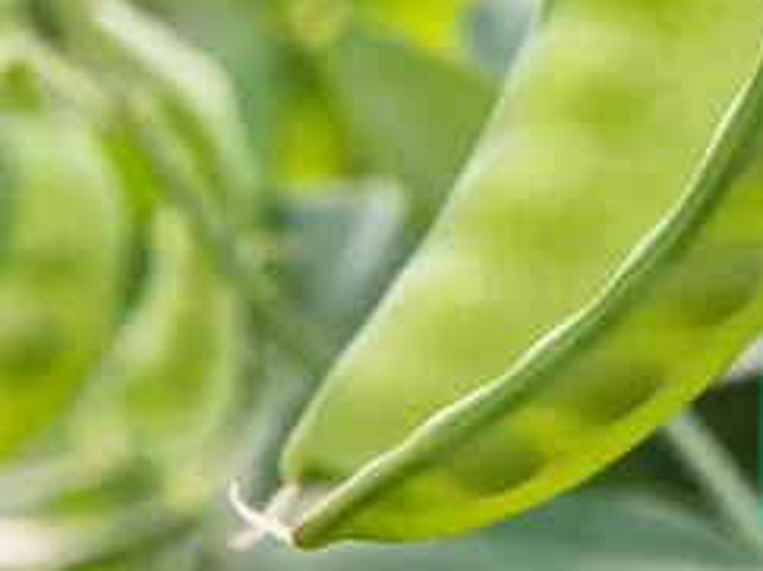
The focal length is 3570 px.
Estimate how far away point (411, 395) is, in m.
0.231
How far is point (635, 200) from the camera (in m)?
0.237
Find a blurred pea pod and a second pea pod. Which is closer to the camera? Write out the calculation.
Blurred pea pod: at (171, 358), depth ≈ 32.3 cm
Second pea pod: at (673, 55), depth ≈ 24.1 cm
Comparison: 24.1 < 32.3
Answer: second pea pod
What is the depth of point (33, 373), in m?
0.294
